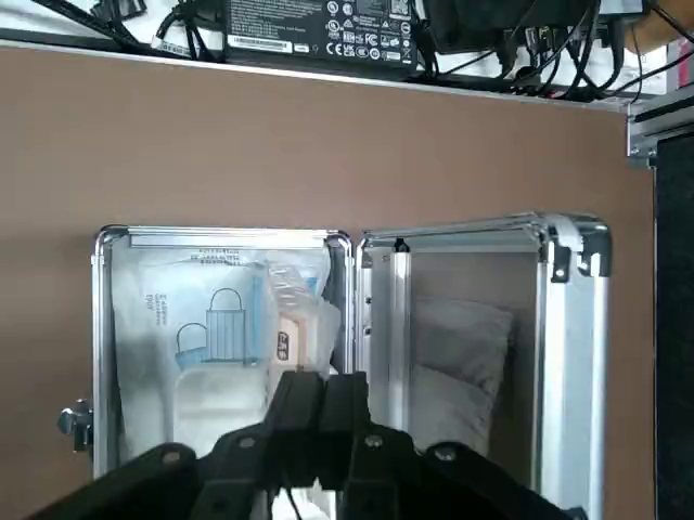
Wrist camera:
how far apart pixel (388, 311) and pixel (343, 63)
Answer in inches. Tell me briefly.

The distance separating pixel (388, 311) and pixel (343, 63) is roughly 9.6 in.

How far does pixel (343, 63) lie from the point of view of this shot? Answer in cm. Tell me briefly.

The depth of pixel (343, 63) is 39.1 cm.

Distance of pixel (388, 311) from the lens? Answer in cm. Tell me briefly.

Seen from the camera, pixel (388, 311) lies at a depth of 29.2 cm.

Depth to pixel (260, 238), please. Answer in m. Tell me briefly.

Pixel (260, 238) has a depth from the camera of 0.277 m.

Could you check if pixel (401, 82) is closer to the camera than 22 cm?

nope

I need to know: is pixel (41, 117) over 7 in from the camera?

yep

